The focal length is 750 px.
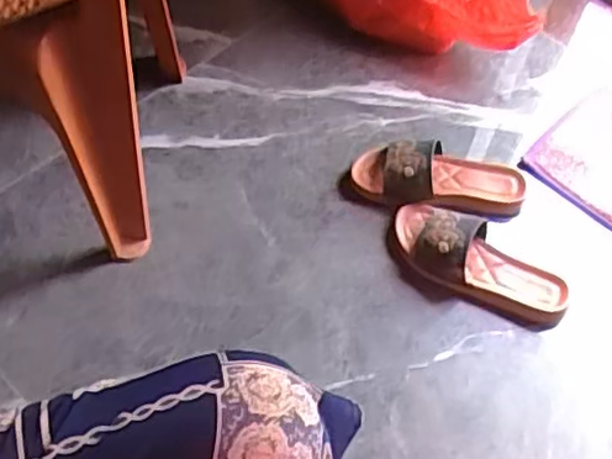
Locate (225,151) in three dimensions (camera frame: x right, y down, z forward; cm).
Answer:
(-10.9, -10.6, 101.0)

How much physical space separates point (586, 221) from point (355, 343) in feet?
1.152

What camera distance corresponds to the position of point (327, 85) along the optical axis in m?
1.079

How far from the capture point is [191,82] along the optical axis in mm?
1079

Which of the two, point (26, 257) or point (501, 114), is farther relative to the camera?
point (501, 114)

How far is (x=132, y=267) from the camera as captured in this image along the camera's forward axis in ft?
2.971

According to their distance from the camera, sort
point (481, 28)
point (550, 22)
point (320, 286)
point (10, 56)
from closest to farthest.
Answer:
point (10, 56), point (320, 286), point (481, 28), point (550, 22)

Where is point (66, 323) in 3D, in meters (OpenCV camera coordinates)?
(-0.281, 0.111, 0.876)

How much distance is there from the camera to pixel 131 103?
785 mm

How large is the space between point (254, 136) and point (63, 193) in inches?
10.19

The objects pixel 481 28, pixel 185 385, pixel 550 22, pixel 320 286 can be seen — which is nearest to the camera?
pixel 185 385

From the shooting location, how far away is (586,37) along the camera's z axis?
1192mm

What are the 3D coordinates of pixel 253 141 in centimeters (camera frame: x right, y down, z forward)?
(-7.1, -11.9, 100.8)

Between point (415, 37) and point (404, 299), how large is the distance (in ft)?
1.407

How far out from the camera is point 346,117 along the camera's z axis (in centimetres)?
103.5

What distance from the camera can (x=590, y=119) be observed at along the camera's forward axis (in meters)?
1.080

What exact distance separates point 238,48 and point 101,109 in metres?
0.395

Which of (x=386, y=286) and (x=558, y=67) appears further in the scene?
(x=558, y=67)

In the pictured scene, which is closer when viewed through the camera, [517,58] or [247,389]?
[247,389]

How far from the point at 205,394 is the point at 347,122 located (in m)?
0.653

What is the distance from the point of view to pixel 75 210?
36.92 inches

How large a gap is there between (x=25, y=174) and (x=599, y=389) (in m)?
0.745

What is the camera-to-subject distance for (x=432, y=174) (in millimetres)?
959
